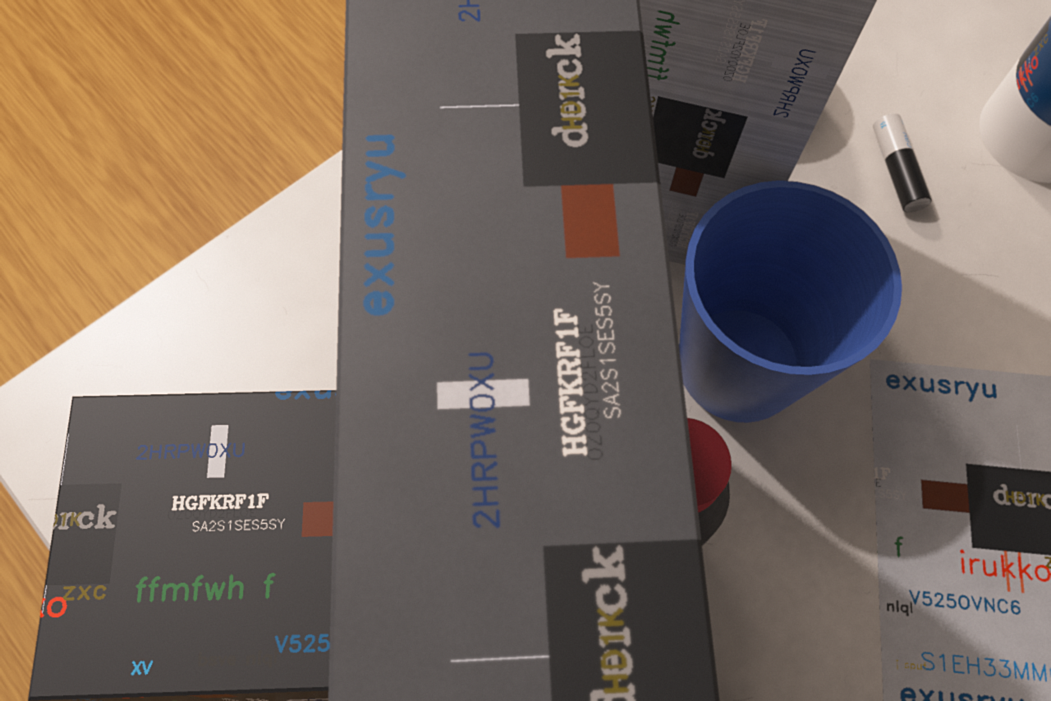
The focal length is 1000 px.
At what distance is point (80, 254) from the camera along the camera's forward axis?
115.8 cm

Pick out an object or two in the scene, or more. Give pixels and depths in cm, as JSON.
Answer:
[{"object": "battery", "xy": [901, 162], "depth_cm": 49.4}]

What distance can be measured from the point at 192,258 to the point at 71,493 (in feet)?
0.875

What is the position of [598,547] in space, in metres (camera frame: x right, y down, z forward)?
(0.011, 0.030, 0.150)

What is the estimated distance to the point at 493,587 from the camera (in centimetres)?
14.8

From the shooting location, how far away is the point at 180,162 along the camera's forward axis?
1.207 metres

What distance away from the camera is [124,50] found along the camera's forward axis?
1.268 meters

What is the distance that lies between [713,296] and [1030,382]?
155 mm

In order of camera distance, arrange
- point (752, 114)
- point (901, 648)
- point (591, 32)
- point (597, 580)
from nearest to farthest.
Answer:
point (597, 580) < point (591, 32) < point (752, 114) < point (901, 648)

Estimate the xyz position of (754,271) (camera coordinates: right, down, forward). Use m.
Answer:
(0.102, -0.035, 0.443)

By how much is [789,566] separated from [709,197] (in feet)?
0.535

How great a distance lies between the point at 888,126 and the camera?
502mm

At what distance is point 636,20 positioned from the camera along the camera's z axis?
0.617ft

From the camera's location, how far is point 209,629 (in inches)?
8.73

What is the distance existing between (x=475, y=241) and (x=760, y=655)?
1.006 ft

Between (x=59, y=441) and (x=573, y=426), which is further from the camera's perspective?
(x=59, y=441)

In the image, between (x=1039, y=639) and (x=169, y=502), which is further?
(x=1039, y=639)

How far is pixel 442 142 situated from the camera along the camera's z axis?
17.7 centimetres
